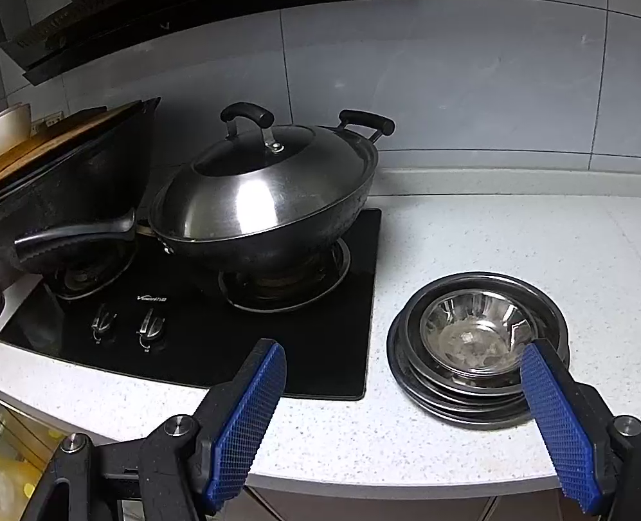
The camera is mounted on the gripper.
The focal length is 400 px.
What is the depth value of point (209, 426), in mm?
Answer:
Approx. 82 mm.
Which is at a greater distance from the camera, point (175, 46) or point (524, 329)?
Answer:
Point (175, 46).
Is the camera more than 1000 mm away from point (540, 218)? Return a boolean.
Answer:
False
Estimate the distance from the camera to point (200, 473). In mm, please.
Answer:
Approx. 71 mm.
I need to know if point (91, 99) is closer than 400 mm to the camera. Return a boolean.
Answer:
False
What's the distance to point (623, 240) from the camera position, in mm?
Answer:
Approx. 511 mm.
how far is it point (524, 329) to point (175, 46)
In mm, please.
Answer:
Approx. 730 mm.
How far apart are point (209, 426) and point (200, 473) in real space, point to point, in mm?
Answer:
Approx. 13 mm.
